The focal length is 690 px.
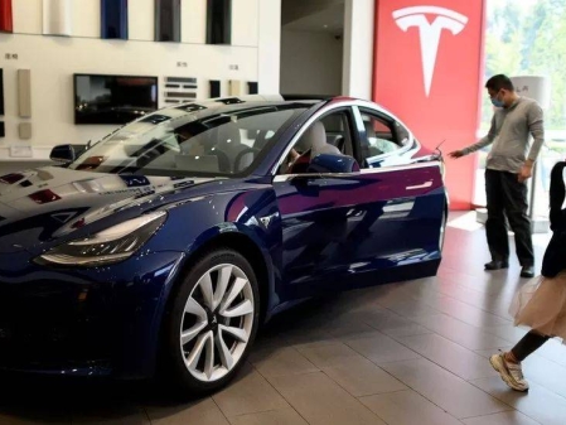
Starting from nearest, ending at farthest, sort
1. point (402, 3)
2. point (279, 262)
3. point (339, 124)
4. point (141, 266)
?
point (141, 266) < point (279, 262) < point (339, 124) < point (402, 3)

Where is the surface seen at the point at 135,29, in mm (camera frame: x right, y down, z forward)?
(-1534, -1902, 7135)

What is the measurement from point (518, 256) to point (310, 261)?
285cm

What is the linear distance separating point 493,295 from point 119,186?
296 cm

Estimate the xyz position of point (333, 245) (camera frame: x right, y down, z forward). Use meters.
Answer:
(0.25, 0.16, 3.45)

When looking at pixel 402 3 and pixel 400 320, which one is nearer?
pixel 400 320

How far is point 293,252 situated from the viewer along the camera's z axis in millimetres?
3227

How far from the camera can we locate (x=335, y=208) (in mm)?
3422

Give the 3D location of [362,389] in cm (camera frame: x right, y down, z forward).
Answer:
(35, 77, 302)

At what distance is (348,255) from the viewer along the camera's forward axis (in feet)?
11.7

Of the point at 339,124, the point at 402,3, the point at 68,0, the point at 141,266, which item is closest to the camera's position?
the point at 141,266

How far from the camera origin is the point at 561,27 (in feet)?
29.2

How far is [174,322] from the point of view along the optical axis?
2.59m

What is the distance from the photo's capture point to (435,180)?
4.16 metres

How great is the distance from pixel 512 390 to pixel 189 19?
18.0ft

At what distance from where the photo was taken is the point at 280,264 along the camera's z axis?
3.16 metres

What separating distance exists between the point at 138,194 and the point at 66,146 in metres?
1.29

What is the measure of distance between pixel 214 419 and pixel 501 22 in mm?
8571

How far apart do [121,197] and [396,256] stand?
67.8 inches

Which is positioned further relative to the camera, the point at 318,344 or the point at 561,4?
the point at 561,4

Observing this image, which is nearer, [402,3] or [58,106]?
[58,106]

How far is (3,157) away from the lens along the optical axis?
6.70m

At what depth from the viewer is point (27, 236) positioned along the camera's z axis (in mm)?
2500
